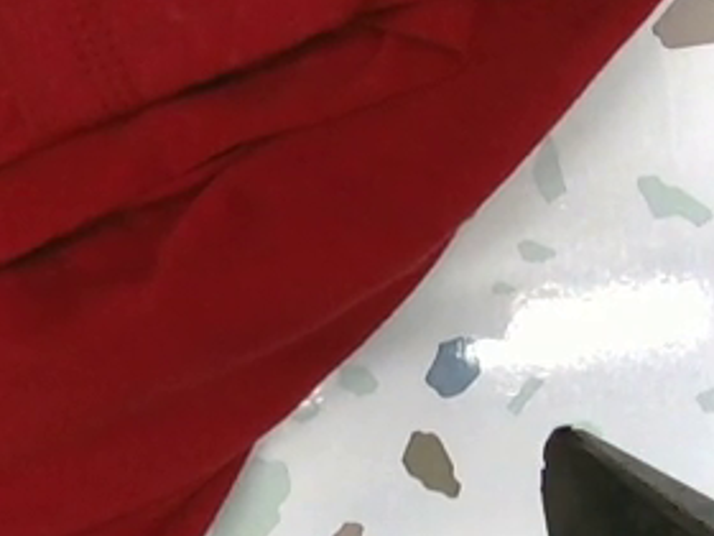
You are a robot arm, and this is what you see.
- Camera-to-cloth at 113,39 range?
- 7.7 in.
